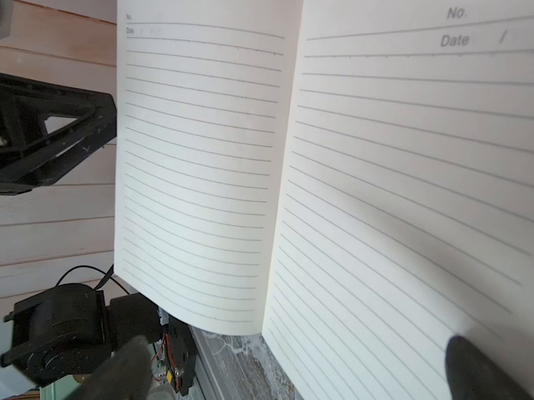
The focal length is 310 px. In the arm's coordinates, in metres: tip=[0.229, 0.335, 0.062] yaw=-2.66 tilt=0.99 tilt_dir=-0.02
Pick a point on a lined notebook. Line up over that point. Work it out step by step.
Lined notebook: pixel (450, 146)
Going straight down, the gripper lands at: (398, 311)
Offset right in the picture ≈ 0.019 m
Offset up in the picture ≈ 0.062 m
Picture right, in the arm's axes = (cos(yaw), sin(yaw)) = (cos(-2.66), sin(-2.66)) = (-0.886, -0.463)
Picture up, in the arm's axes = (-sin(yaw), cos(yaw)) = (0.463, -0.886)
Move = offset right × picture right + offset up × picture up = 0.019 × (-0.886, -0.463) + 0.062 × (0.463, -0.886) = (0.012, -0.064) m
Goal = tip + move = (0.229, 0.335) + (0.012, -0.064) = (0.241, 0.271) m
Length of the move = √(0.012² + (-0.064)²) = 0.065 m
Lined up to begin with (within 0.02 m)? 0.065 ≥ 0.02, so no
